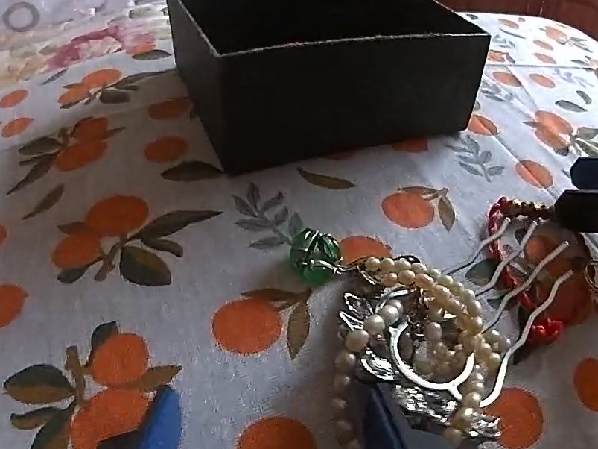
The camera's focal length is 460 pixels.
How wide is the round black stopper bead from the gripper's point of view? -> This photo doesn't show any round black stopper bead.
Can the camera see the silver hair comb right now? Reply YES or NO. -> YES
At which pixel can you see the black open box, and how far away, in cm? -> (328, 72), 16.1 centimetres
Where in the image do you see a green bead, and how far from the camera (in cm)? -> (314, 251), 15.5 centimetres
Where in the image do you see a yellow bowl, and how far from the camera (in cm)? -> This photo doesn't show any yellow bowl.
